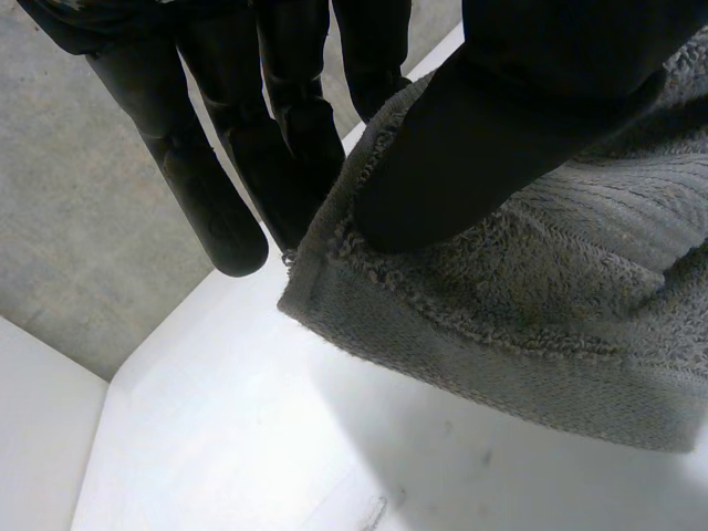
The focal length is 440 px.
the point at x=222, y=458 distance to camera	29.7 cm
lens-to-point at x=616, y=505 distance	12.9 cm
the point at x=332, y=439 camera distance	23.5 cm
